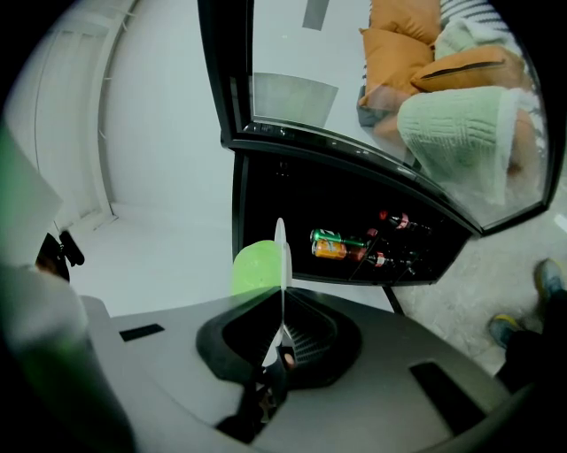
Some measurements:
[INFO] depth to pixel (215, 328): 4.4 cm
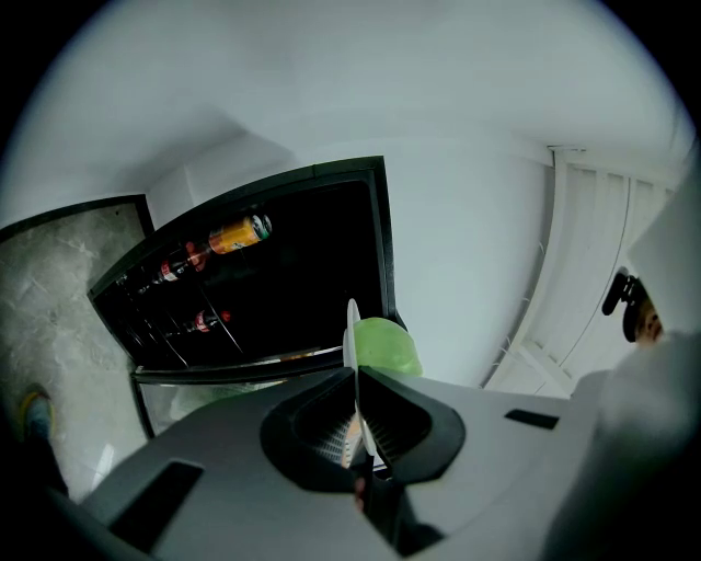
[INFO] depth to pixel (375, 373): 8.8 cm
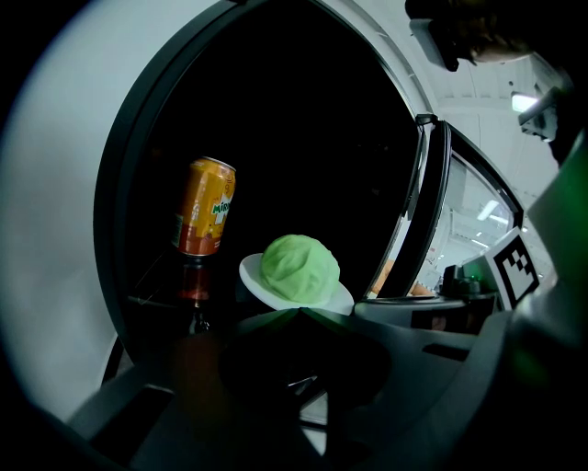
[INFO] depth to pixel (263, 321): 7.6 cm
